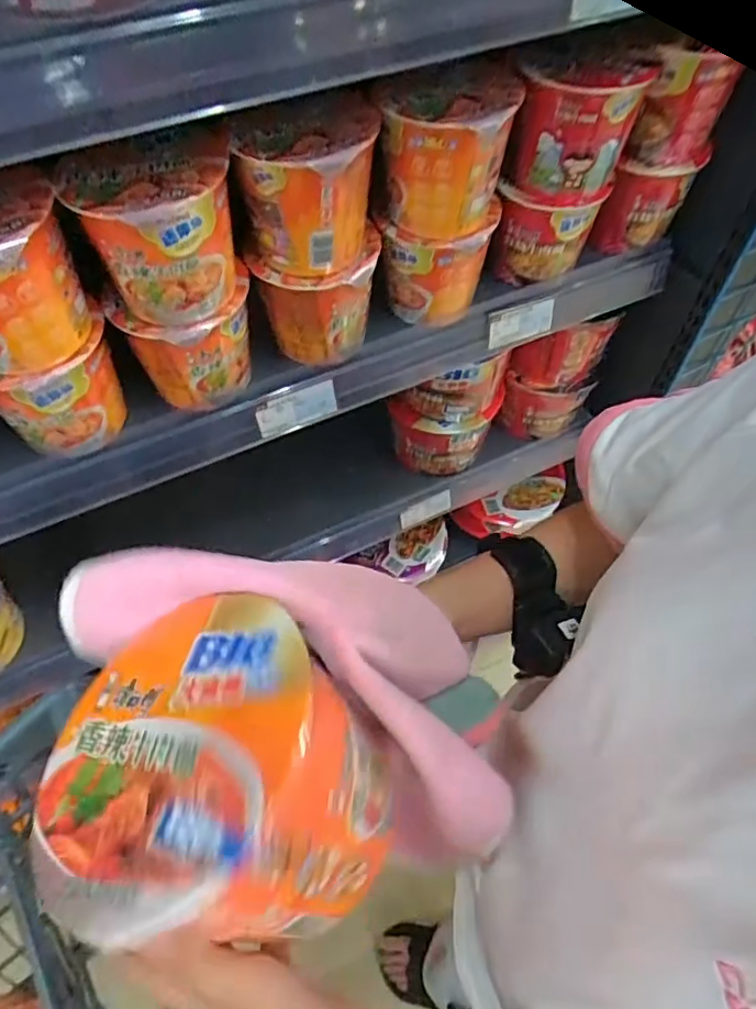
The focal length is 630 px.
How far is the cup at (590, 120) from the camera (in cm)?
50.1
